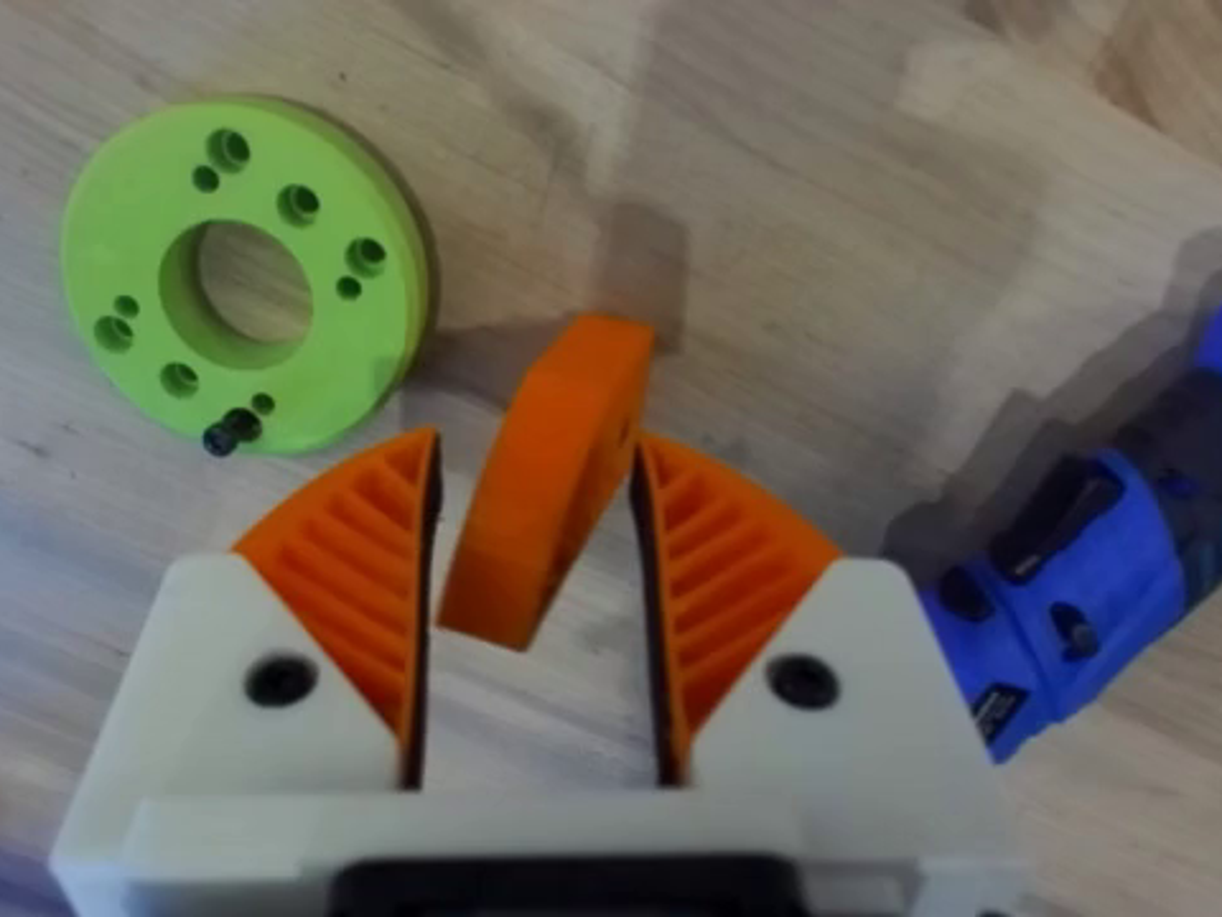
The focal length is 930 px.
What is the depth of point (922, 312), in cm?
24.5
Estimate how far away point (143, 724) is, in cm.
13.0
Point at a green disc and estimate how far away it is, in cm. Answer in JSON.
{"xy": [238, 161], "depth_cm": 22.5}
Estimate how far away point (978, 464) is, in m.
0.26
